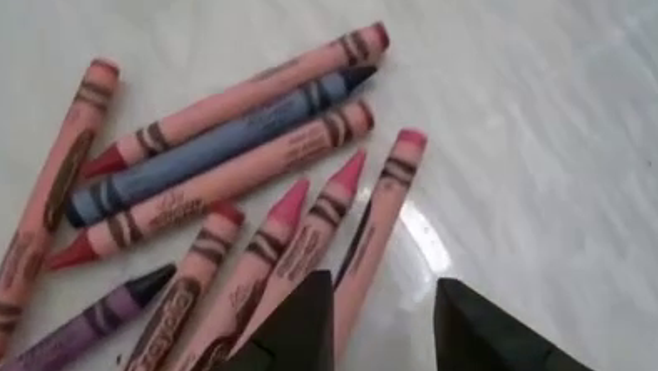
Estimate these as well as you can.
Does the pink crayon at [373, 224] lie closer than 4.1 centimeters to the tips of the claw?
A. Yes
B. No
A. Yes

